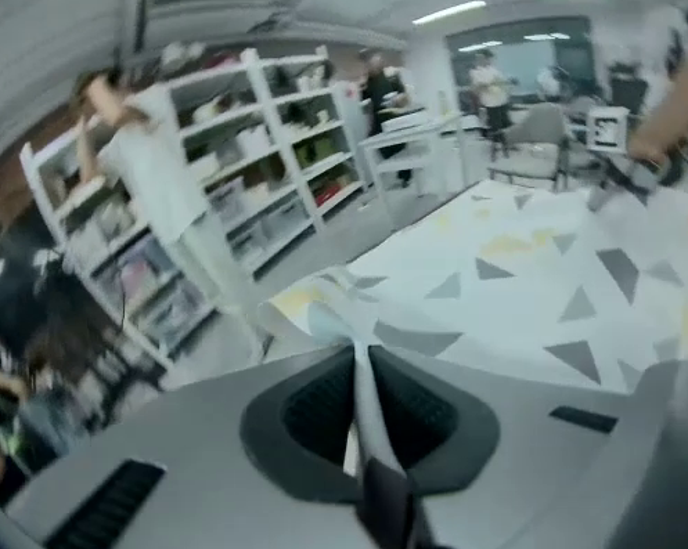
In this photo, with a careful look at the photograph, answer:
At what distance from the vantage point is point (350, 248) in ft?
6.092

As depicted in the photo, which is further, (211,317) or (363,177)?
(363,177)

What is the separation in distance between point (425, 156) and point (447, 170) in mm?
1520

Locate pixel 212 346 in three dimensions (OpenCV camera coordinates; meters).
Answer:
(-1.071, 0.606, 1.564)

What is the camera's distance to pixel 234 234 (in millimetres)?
1779

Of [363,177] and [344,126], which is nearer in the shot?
[344,126]

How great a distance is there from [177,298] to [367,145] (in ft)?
5.927

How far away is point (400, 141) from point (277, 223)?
1364 mm

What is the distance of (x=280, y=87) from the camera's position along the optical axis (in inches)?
62.33

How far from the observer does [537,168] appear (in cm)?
82.5

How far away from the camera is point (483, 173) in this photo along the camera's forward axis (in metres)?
2.062

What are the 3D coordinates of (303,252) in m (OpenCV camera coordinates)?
(-0.409, -0.221, 2.104)

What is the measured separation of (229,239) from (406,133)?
1.659m

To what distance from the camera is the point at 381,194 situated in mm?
1586

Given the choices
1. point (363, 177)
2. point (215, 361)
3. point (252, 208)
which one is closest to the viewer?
point (215, 361)

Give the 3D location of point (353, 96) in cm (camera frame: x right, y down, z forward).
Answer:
(9.3, -238.3, 220.9)

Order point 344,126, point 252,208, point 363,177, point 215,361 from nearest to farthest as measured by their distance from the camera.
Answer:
point 215,361 → point 252,208 → point 344,126 → point 363,177

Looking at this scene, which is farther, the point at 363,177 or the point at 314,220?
the point at 363,177

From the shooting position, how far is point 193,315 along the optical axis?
154.6 centimetres

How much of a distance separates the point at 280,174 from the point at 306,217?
75.5 cm

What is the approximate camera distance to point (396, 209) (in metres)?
2.034

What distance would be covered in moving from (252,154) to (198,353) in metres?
1.787

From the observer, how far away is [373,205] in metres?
2.351
